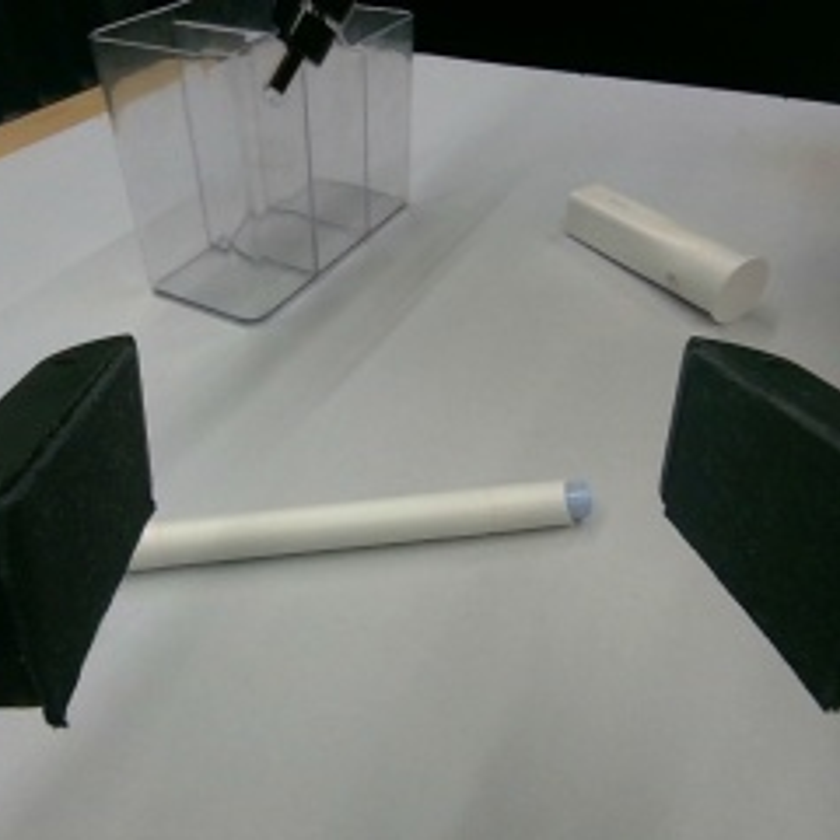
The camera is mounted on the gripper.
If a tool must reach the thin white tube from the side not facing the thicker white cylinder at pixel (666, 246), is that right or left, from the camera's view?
left

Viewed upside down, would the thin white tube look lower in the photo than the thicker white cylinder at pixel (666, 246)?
no

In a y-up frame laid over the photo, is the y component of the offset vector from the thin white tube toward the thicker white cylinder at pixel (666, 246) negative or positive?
positive

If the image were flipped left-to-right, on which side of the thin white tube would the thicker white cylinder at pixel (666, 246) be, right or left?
left

